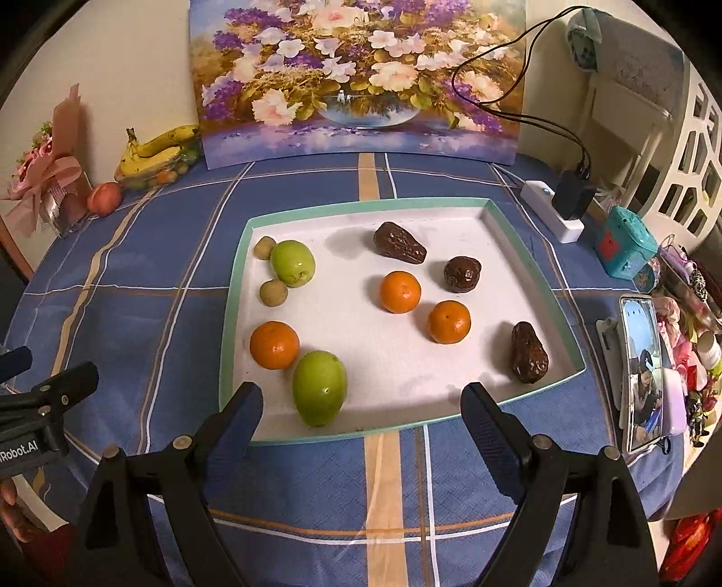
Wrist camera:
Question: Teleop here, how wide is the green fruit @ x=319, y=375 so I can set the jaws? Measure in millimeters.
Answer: 36

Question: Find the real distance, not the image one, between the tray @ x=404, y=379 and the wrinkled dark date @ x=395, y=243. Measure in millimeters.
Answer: 125

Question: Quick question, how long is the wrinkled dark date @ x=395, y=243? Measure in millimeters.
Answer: 54

